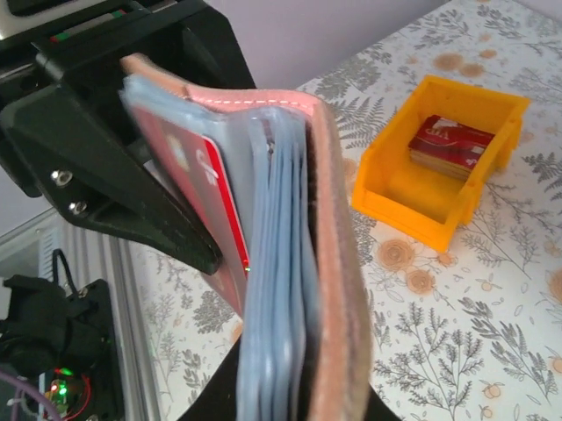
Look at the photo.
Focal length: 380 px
[INFO] sensor-to-surface at (486,24) distance (millimetres): 577
[INFO] the surface at (312,76) or the surface at (383,372) farther away: surface at (312,76)
[INFO] camera range to the surface at (48,386) (millimetres): 439
[INFO] the surface at (296,262) z distance from camera (millimetres): 66
[INFO] the surface at (395,402) depth (from camera) (millimetres): 354
[INFO] the surface at (5,237) camera range (millimetres): 677
[INFO] true distance the surface at (48,386) to the surface at (5,237) (millimetres): 363
